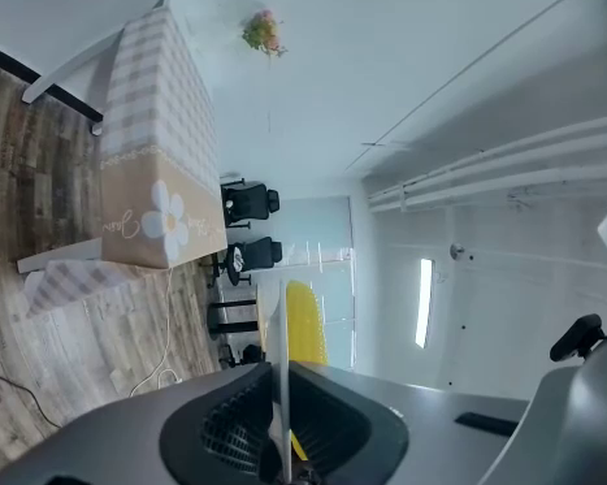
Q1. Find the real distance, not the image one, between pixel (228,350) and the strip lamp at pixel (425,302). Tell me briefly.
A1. Somewhere around 307 centimetres.

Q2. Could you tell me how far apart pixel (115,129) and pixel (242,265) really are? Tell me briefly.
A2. Straight line: 251 centimetres.

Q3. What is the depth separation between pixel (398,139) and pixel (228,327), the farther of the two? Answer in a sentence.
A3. Pixel (228,327) sits 61 centimetres further back.

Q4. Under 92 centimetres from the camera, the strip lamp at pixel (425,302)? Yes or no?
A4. no

